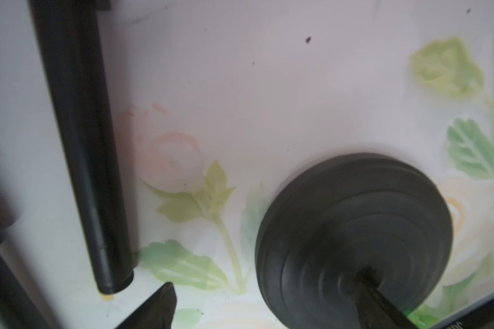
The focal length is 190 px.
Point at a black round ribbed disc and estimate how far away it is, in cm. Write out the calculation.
Pixel: (353, 223)
Opposite edges: (260, 290), (442, 198)
Apparent span = √((442 − 260)² + (290 − 198)²) = 204 px
Actual span ≈ 11.1 cm
Distance from the camera = focal length × actual span / apparent span = 190 × 11.1 / 204 = 10.3 cm
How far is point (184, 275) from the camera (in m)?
0.11
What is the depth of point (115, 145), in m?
0.08
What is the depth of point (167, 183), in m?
0.09
